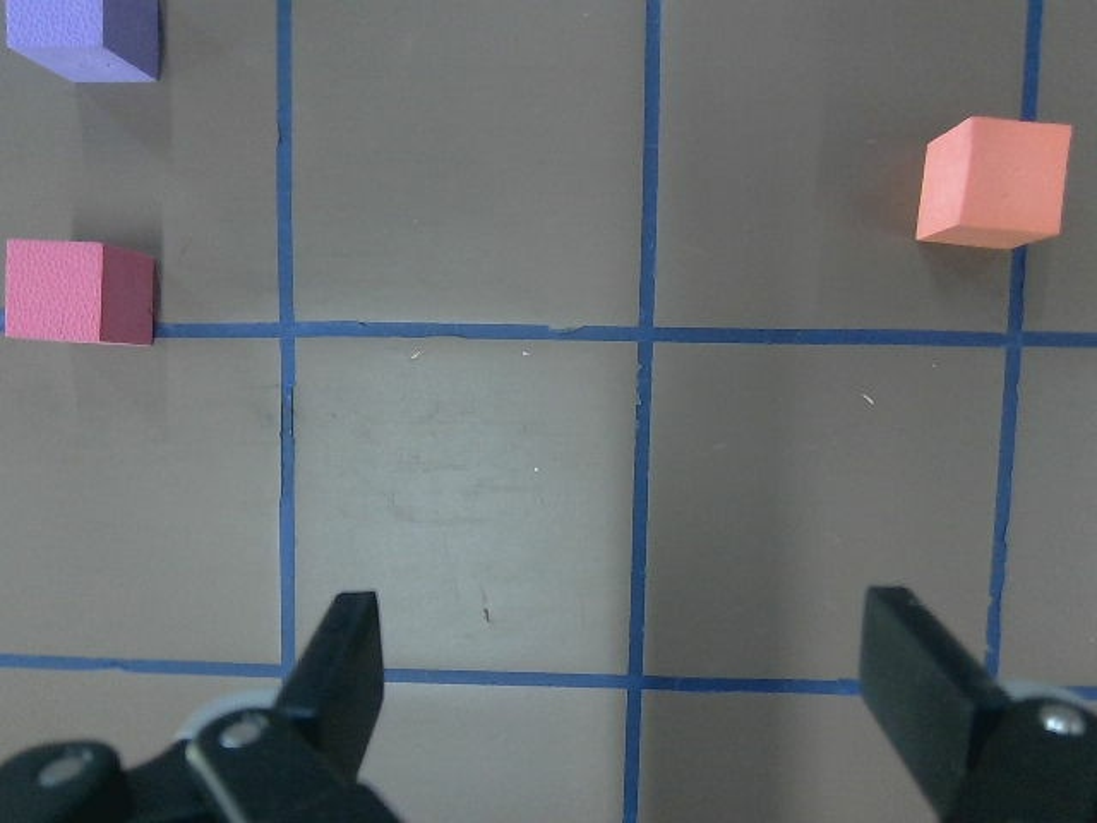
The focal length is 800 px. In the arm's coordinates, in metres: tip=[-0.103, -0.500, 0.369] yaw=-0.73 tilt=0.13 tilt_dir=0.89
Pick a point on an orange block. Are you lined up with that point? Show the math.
Orange block: at (996, 172)
Going straight down, the gripper lands at: (597, 424)
Error right in the image ≈ 0.227 m
Error up in the image ≈ 0.145 m
Image right, in the arm's axes = (cos(yaw), sin(yaw)) = (cos(-0.73), sin(-0.73)) = (0.745, -0.667)
Image up, in the arm's axes = (-sin(yaw), cos(yaw)) = (0.667, 0.745)
Move = error right · image right + error up · image up = 0.227 · (0.745, -0.667) + 0.145 · (0.667, 0.745) = (0.266, -0.043) m
New position = tip + move = (-0.103, -0.500) + (0.266, -0.043) = (0.163, -0.543) m
Length of the move = √(0.266² + (-0.043)²) = 0.269 m
Lined up (within 0.02 m)? 0.269 ≥ 0.02, so no
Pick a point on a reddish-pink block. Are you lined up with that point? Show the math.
Reddish-pink block: at (74, 292)
Going straight down, the gripper lands at: (597, 424)
Error right in the image ≈ -0.309 m
Error up in the image ≈ 0.089 m
Image right, in the arm's axes = (cos(yaw), sin(yaw)) = (cos(-0.73), sin(-0.73)) = (0.745, -0.667)
Image up, in the arm's axes = (-sin(yaw), cos(yaw)) = (0.667, 0.745)
Move = error right · image right + error up · image up = -0.309 · (0.745, -0.667) + 0.089 · (0.667, 0.745) = (-0.171, 0.272) m
New position = tip + move = (-0.103, -0.500) + (-0.171, 0.272) = (-0.274, -0.228) m
Length of the move = √((-0.171)² + 0.272²) = 0.321 m
Lined up (within 0.02 m)? 0.321 ≥ 0.02, so no
